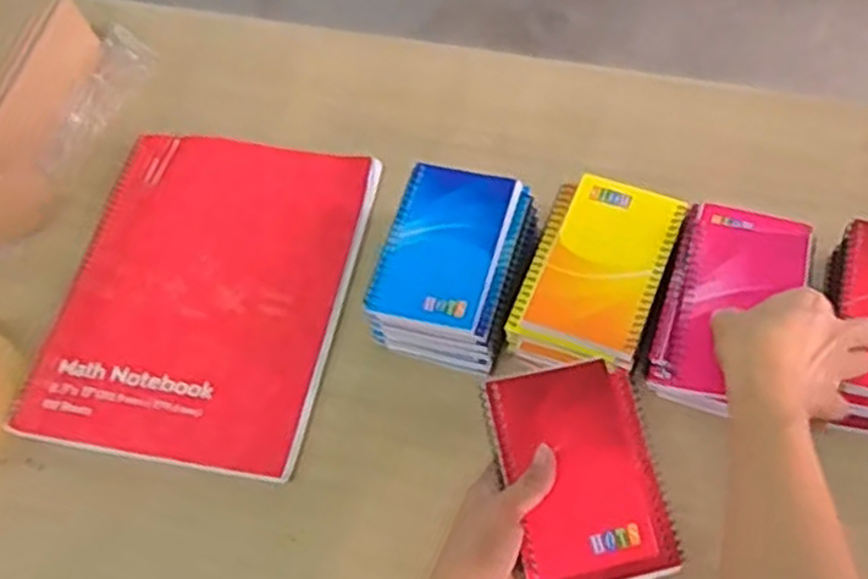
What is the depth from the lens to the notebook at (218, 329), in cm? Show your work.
Edge pixels: (244, 141), (149, 461)
Physical size parallel to the image plane ≈ 25.6 cm
Size in the image = √((244 - 149)² + (461 - 141)²) = 334 px
Focal length ≈ 870 px
Depth = focal length × physical size / size in the image = 870 × 25.6 / 334 = 66.7 cm
